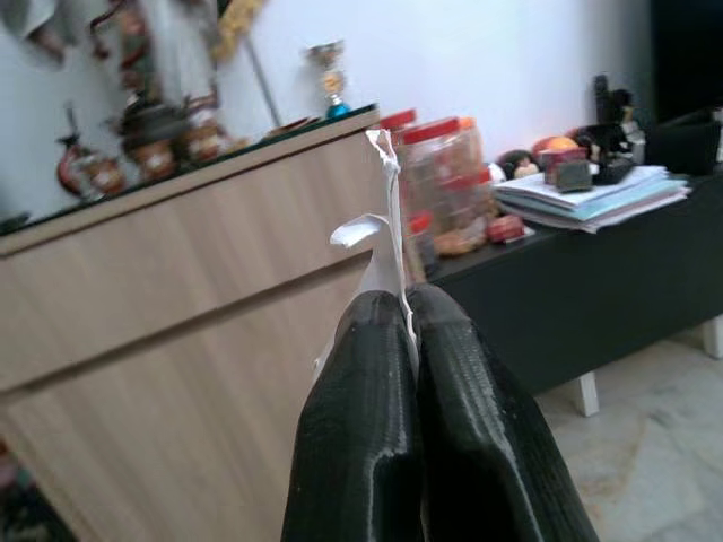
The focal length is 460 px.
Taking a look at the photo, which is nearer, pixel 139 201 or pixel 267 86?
pixel 139 201

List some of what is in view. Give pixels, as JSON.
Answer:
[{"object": "thin white paper scrap", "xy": [383, 233]}]

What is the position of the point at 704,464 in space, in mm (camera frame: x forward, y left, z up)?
(922, -700, -402)

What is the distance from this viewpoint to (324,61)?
1006mm

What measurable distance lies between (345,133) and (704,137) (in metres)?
0.754

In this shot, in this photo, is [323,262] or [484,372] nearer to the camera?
[484,372]

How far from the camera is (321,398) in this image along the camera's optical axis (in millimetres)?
63

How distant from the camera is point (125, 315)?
0.552m

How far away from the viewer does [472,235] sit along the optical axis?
36.16 inches

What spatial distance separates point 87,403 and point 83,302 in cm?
13.5

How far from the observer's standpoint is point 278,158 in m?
0.552

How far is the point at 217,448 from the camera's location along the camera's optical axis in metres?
0.627

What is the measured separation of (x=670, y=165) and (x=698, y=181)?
0.203ft

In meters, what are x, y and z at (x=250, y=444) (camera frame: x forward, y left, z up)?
(0.637, 0.156, -0.247)

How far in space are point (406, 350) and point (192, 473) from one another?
0.666 m

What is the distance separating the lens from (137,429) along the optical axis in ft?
1.947

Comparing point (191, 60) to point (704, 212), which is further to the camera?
point (704, 212)

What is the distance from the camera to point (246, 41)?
37.54 inches
